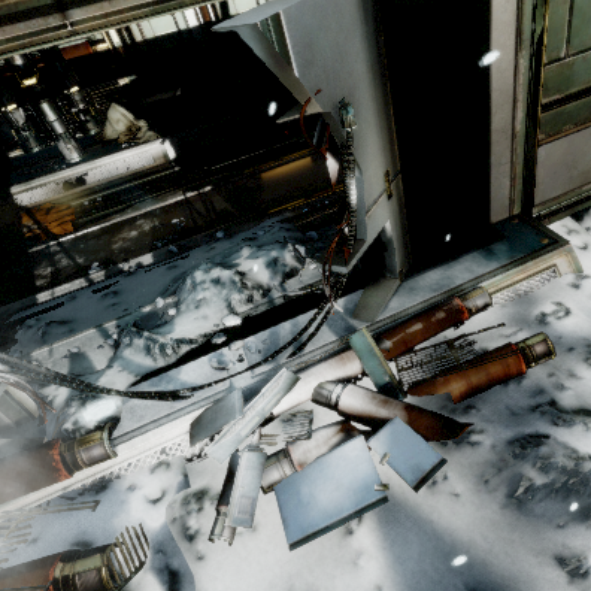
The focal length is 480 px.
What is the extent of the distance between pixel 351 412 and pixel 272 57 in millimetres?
2657

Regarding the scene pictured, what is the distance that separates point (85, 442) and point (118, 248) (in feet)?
14.2

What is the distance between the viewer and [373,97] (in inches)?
146

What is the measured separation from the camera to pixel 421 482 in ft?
10.8

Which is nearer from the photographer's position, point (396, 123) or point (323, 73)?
point (323, 73)

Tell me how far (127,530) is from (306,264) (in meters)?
3.05

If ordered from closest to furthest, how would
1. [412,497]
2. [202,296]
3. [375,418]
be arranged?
[412,497]
[375,418]
[202,296]

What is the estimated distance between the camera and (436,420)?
3.56 meters

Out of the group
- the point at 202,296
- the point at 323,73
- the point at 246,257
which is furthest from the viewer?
the point at 246,257

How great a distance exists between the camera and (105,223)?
861 cm

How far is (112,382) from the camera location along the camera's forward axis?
480cm

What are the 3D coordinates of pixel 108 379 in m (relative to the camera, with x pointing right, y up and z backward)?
(-1.72, -0.80, -4.82)

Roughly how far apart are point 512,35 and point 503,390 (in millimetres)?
3121

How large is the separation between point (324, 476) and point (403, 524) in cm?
68

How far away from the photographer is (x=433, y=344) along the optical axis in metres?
4.47

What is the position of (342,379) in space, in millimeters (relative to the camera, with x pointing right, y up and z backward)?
(440, -754, -4217)

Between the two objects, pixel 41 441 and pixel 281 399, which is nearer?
pixel 281 399

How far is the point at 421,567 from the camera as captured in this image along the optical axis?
315 cm

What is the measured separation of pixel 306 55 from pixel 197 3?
0.99 metres

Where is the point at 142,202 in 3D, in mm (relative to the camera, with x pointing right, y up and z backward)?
(-2590, 1621, -8903)

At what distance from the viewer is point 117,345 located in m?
5.24

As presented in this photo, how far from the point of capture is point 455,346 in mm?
4354

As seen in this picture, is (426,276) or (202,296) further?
(202,296)
